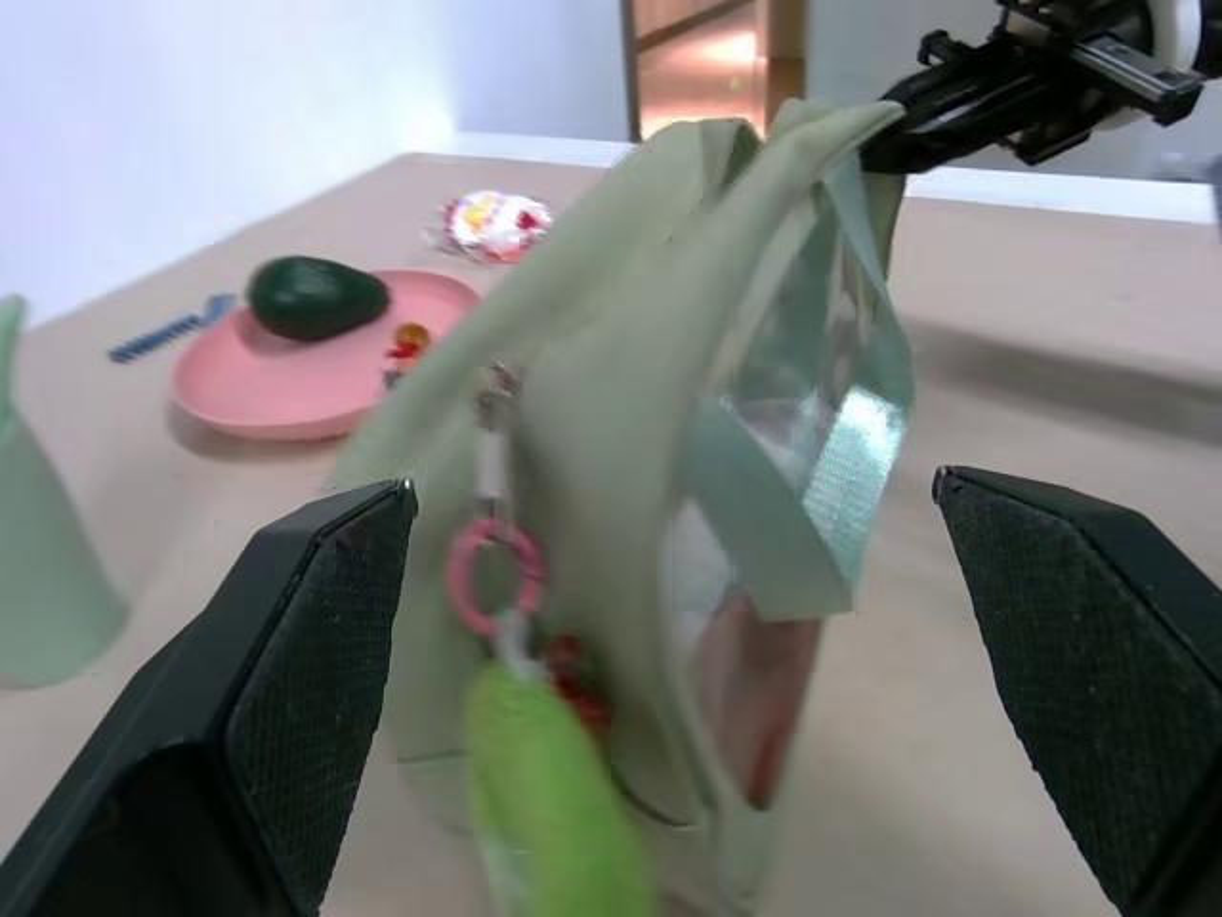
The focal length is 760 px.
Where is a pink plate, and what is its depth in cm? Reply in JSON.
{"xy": [252, 383], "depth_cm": 47.4}
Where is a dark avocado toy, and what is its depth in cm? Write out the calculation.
Location: (302, 297)
Edges: (307, 341), (327, 261)
Size in pixels = sqrt((327 - 307)**2 + (341 - 261)**2) = 82 px
True size ~ 5.4 cm
Depth = focal length * true size / size in pixels = 760 * 5.4 / 82 = 50.0 cm
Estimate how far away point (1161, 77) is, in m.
0.248
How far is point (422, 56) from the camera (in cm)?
86.6
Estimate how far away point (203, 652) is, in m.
0.063
